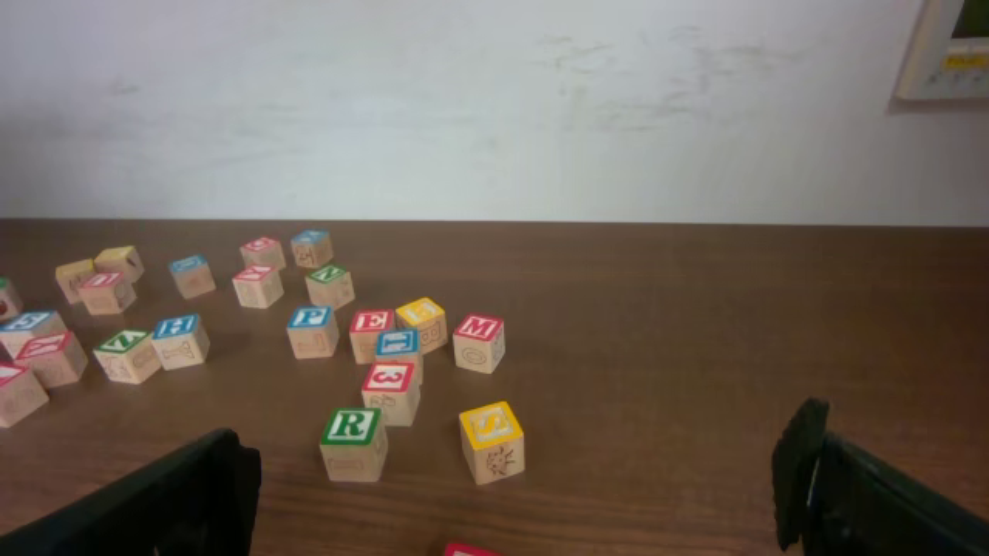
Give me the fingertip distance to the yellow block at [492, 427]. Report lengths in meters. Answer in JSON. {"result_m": 0.204}
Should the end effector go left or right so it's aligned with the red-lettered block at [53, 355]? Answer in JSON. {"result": "left"}
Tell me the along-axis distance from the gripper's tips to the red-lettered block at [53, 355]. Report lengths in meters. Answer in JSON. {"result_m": 0.246}
